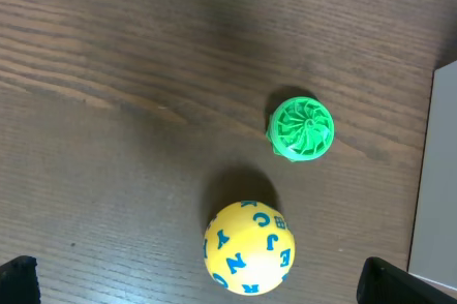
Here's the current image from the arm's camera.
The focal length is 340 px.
the green toy at [302, 129] grip opening (cm): 5.3
distance between the ball at [250, 248] and the green toy at [302, 129] (cm): 10.5
the ball at [250, 248] depth (from camera) (cm): 21.7
